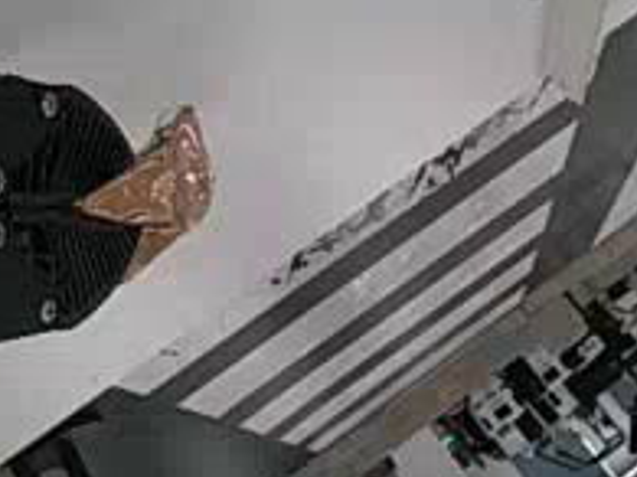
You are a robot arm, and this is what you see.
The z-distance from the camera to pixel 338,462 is 6732 millimeters.
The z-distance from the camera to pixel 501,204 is 3607 millimeters.
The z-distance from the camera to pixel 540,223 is 4478 millimeters.
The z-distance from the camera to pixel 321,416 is 5118 millimeters.
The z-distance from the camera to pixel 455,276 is 4247 millimeters.
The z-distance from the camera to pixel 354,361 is 4398 millimeters.
